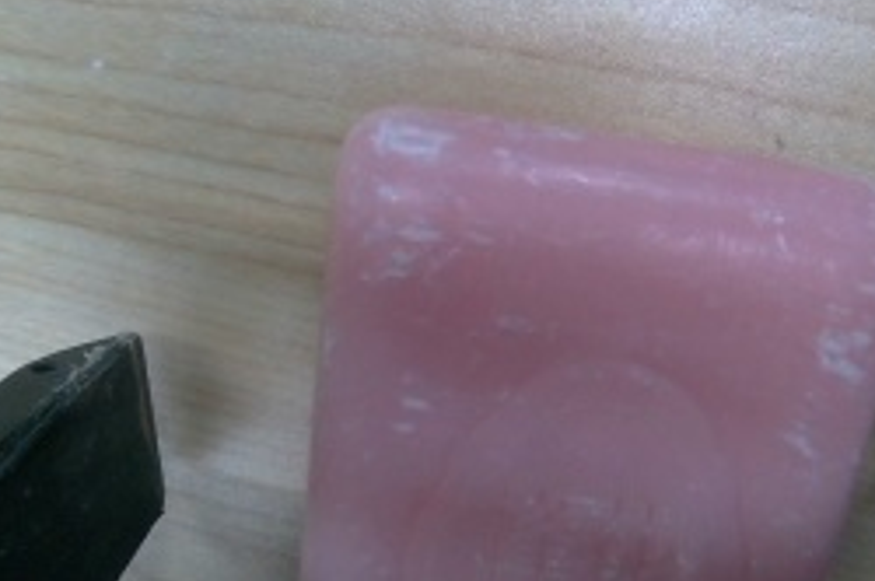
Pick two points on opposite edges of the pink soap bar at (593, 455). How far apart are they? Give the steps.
Physical size ~ 4.8 cm
Opposite edges: (314, 427), (854, 483)
Apparent size = sqrt((854 - 314)**2 + (483 - 427)**2) = 543 px
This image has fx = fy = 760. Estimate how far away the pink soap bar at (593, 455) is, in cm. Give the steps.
Depth = focal length * physical size / apparent size = 760 * 4.8 / 543 = 6.7 cm
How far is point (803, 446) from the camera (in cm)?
6.8
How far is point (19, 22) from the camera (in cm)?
8.4
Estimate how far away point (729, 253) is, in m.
0.06
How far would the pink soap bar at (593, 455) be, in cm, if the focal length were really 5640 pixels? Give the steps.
Depth = focal length * physical size / apparent size = 5640 * 4.8 / 543 = 49.9 cm
